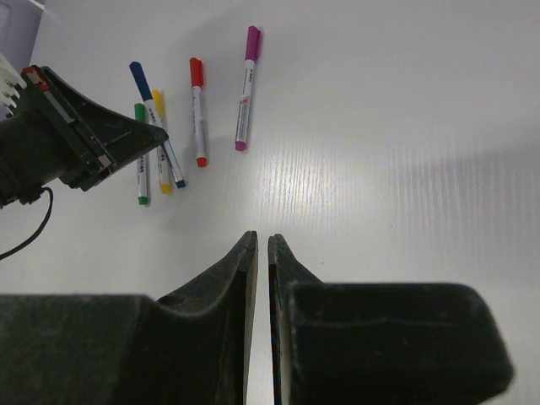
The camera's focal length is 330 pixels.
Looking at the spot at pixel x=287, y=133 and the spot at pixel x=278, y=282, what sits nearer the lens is the spot at pixel x=278, y=282.
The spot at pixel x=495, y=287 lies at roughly 212 mm from the camera.
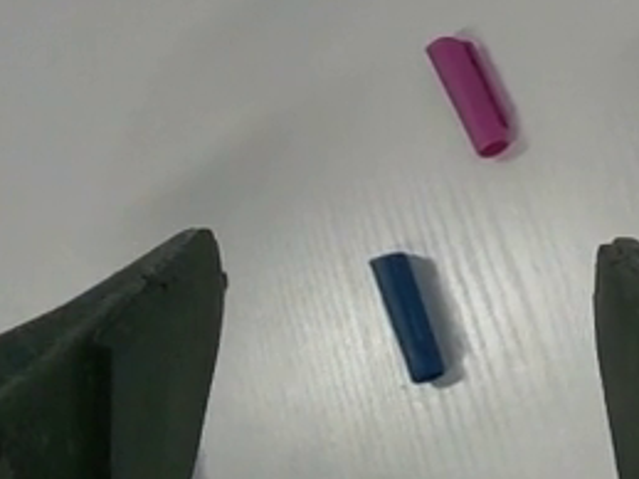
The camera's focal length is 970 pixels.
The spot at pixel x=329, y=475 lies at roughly 310 mm from the camera.
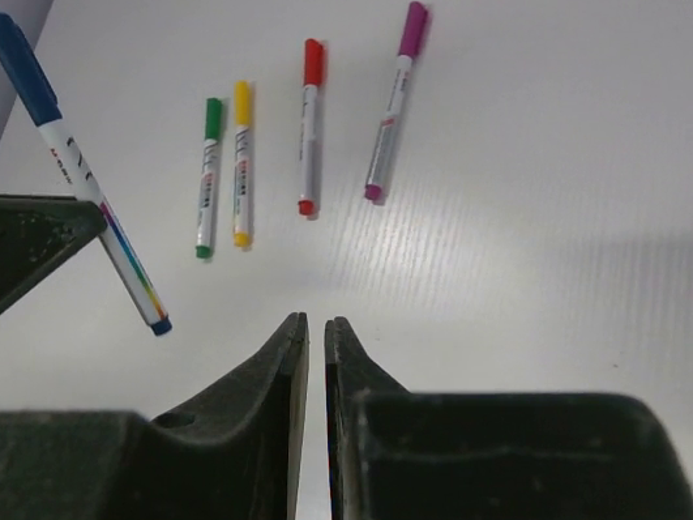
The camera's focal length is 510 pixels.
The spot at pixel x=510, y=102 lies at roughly 302 mm from the camera.
